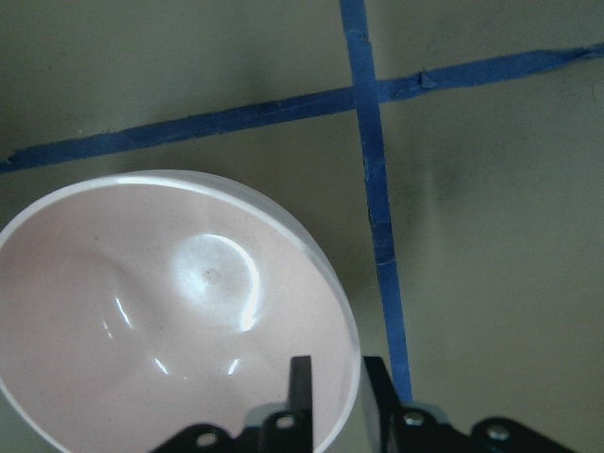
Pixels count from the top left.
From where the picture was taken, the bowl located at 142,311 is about 21.5cm away.
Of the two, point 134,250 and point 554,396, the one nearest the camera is point 134,250.
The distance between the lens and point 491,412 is 25.2cm.
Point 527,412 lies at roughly 25.0cm from the camera.
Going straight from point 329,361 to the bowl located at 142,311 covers 9.7cm.
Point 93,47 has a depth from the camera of 18.9cm.
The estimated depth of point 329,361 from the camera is 18.3cm.
